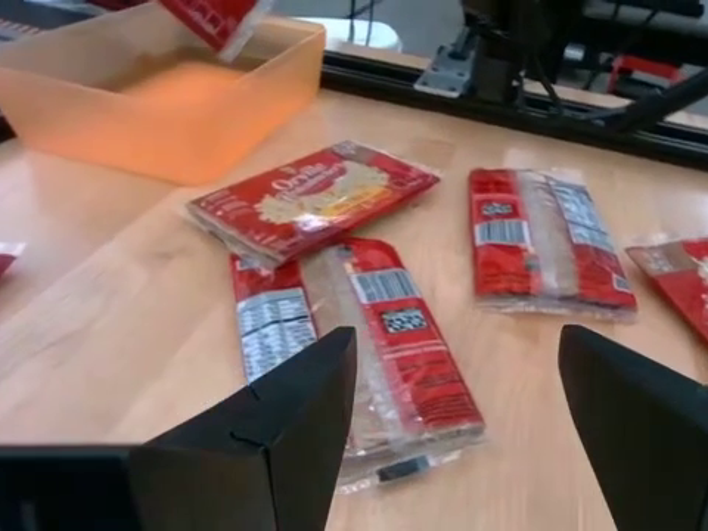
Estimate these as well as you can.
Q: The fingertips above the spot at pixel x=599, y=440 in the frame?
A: yes
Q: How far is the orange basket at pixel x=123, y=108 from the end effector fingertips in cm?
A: 33.6 cm
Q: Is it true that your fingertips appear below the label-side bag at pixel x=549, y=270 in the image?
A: yes
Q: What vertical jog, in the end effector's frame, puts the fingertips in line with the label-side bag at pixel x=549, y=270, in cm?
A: down: 5.2 cm
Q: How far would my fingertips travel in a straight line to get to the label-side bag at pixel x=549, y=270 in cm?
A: 22.0 cm
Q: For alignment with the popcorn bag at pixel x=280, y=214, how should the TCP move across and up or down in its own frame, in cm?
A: left: 10.4 cm / down: 2.0 cm
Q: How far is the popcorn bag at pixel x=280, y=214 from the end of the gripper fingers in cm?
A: 24.7 cm
